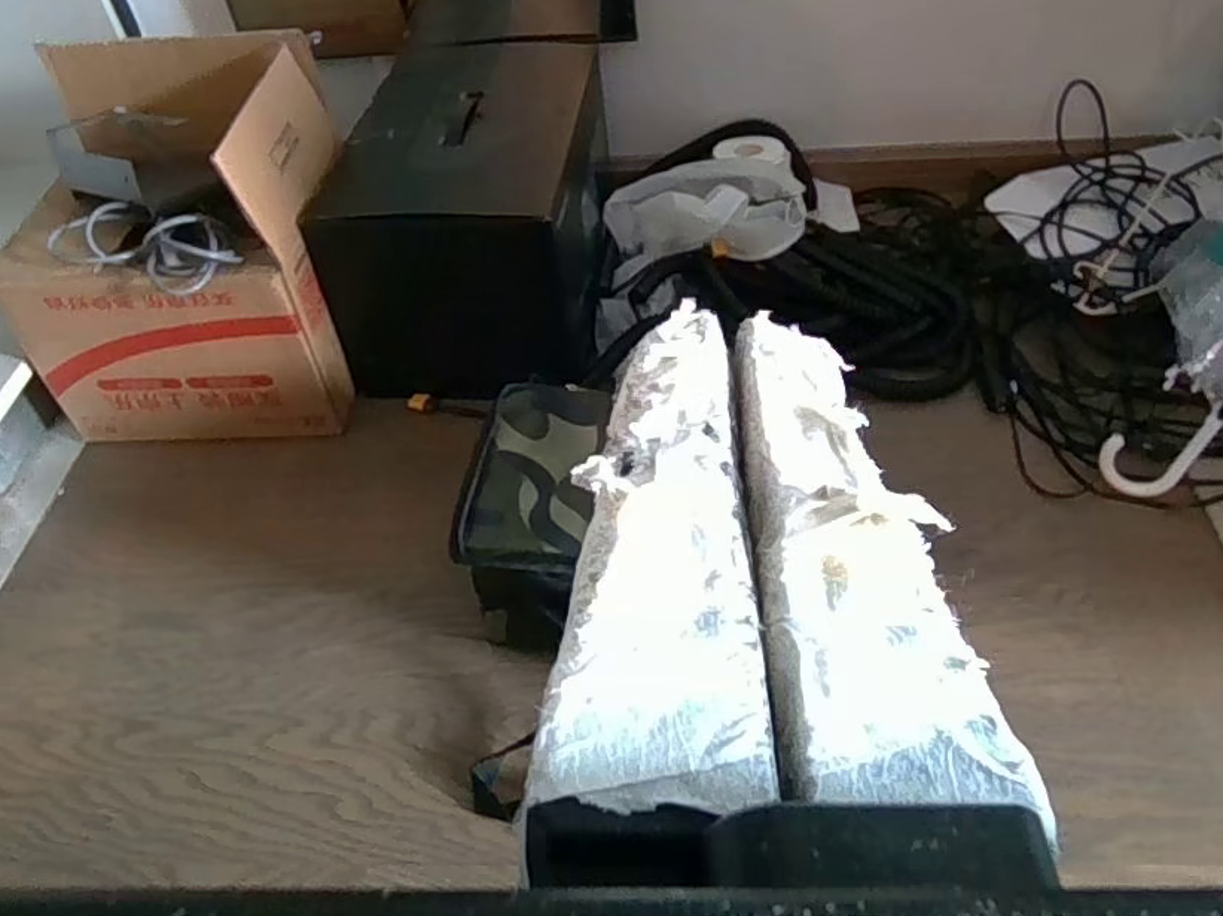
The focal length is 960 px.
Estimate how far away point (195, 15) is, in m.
1.185
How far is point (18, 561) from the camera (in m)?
0.973
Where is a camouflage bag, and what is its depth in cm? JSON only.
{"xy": [525, 510], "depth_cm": 75.4}
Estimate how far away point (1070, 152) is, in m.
1.300
